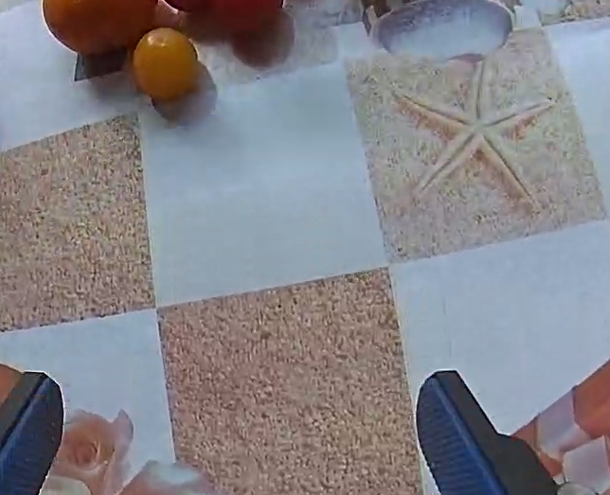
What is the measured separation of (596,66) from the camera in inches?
6.24

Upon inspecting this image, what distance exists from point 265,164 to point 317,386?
6.4 centimetres

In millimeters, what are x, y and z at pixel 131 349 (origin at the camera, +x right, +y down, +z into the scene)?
(-49, 30, 160)

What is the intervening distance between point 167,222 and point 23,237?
0.05 m

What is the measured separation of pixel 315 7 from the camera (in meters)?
0.17

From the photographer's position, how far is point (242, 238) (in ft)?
0.53

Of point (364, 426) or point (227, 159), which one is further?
point (227, 159)

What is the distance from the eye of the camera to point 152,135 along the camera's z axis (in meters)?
0.17

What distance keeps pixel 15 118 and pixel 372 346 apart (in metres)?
0.14

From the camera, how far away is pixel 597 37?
160mm

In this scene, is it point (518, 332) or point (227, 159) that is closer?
point (518, 332)

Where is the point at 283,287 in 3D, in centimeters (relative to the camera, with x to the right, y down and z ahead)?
(-0.6, 1.1, 15.8)

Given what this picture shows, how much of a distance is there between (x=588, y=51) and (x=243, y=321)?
0.13 metres

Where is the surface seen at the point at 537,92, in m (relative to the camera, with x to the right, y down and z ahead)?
(0.070, -0.045, 0.160)

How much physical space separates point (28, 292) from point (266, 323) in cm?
7.7

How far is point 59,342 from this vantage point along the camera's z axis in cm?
16.3

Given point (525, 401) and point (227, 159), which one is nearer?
point (525, 401)

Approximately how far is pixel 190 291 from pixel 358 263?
47mm

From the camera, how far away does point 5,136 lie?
0.597 feet

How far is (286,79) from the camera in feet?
0.56

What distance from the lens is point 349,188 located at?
0.16 m
